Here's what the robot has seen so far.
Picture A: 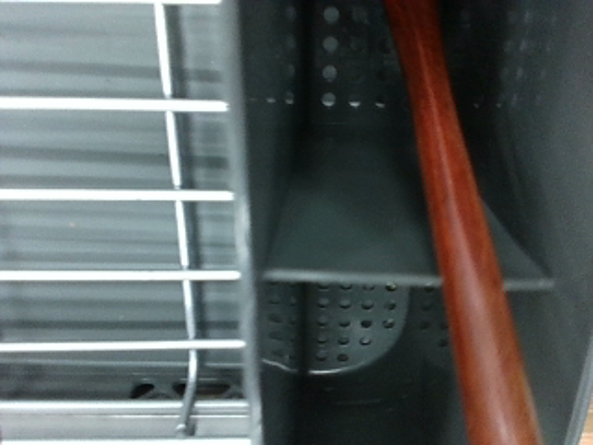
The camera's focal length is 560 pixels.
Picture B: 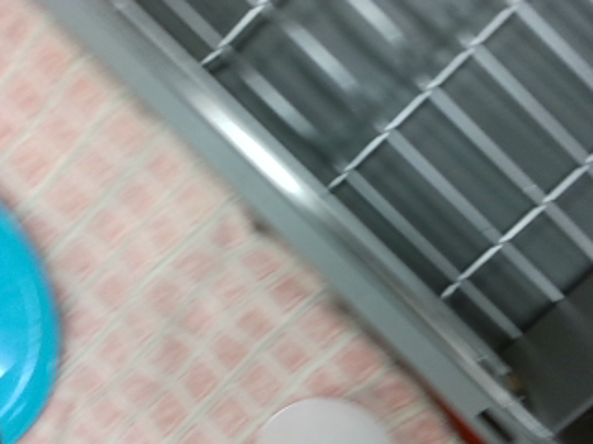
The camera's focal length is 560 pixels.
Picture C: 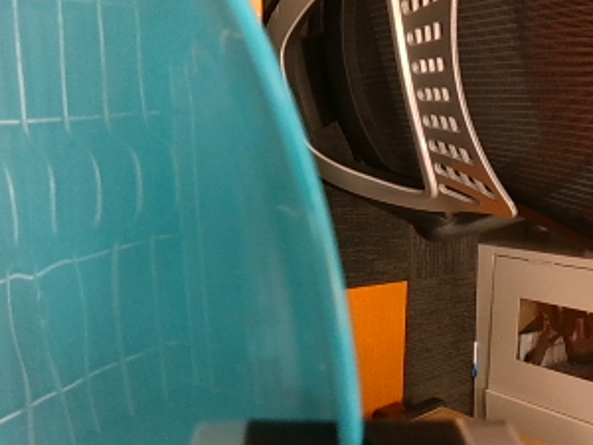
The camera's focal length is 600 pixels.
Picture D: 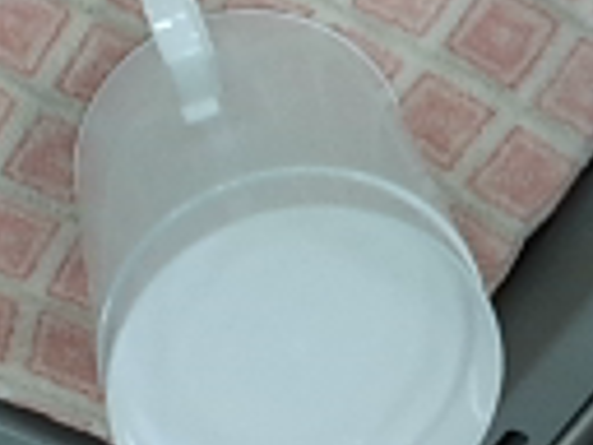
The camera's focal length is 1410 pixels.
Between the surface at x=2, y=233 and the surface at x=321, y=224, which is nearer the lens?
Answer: The surface at x=321, y=224.
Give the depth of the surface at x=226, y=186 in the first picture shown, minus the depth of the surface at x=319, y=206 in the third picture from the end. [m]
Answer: -0.035m.
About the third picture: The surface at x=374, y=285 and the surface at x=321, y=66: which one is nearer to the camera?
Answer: The surface at x=321, y=66.
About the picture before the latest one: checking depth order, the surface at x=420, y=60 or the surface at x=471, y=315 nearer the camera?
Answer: The surface at x=420, y=60.
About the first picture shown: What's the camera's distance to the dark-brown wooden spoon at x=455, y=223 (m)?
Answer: 0.089m.
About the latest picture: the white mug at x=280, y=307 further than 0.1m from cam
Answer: Yes.
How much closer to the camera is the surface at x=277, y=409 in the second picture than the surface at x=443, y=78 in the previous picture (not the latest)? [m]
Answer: 0.463m.
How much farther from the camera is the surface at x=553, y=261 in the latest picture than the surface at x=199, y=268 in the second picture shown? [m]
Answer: 0.048m.
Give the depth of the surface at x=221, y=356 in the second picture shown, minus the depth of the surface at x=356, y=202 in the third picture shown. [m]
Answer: -1.269m.
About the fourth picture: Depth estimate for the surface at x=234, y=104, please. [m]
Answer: 0.248m.
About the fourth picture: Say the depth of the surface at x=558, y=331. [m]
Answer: 0.306m.
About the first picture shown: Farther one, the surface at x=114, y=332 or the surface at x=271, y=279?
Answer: The surface at x=114, y=332.
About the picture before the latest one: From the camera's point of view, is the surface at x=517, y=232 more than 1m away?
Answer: Yes.
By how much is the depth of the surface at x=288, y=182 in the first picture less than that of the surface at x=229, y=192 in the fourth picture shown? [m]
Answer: 0.096m.
